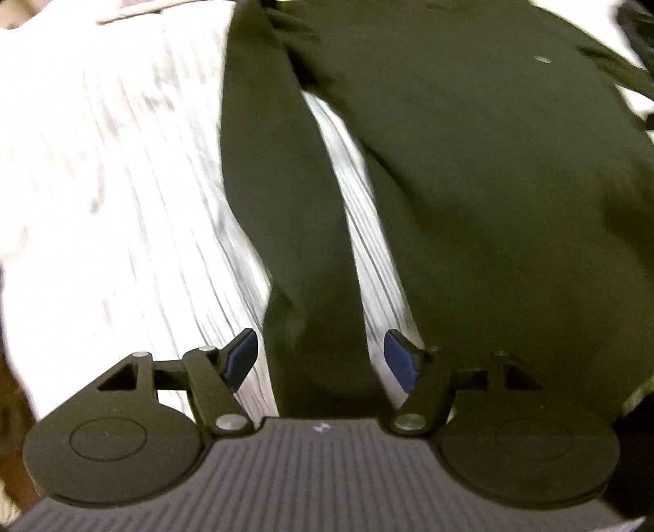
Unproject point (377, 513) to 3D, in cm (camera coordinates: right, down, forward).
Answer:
(0.8, 4.0, 3.9)

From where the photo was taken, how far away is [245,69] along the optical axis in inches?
8.51

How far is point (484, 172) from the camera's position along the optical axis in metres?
0.182

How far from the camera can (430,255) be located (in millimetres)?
188

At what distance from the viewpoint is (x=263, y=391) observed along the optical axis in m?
0.198

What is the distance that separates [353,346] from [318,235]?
0.076 metres

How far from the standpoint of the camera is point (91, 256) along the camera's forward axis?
0.214 m

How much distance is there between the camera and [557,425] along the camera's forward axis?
0.161ft

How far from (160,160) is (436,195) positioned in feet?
0.740

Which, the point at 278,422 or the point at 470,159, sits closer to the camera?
the point at 278,422

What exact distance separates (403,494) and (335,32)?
30.7 cm

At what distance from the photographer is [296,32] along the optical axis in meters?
0.219

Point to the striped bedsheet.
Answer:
[102,184]

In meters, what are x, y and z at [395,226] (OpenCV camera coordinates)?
(0.045, -0.032, 0.200)

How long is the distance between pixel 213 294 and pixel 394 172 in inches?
6.11

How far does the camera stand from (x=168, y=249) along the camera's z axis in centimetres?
21.7

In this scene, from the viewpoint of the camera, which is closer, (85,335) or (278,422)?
(278,422)
